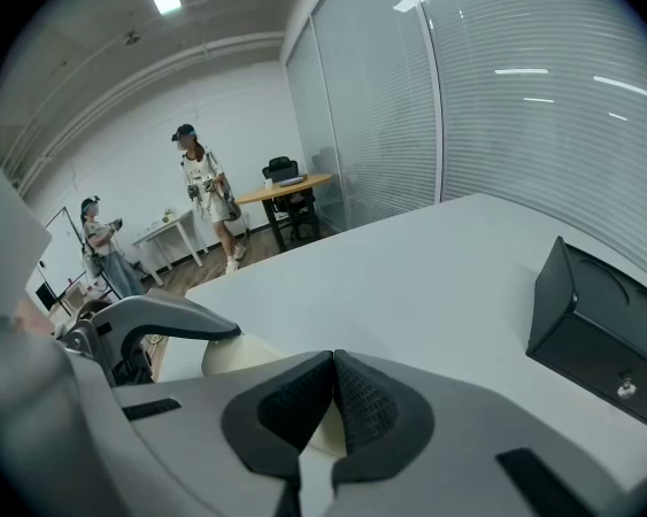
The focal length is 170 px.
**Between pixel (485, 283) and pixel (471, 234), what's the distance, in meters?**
0.160 m

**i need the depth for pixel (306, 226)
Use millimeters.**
2636 mm

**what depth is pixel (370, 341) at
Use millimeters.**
169 mm

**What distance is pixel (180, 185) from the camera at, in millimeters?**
2161 mm

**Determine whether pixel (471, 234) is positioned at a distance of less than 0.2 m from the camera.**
no

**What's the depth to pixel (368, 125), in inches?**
40.8 in

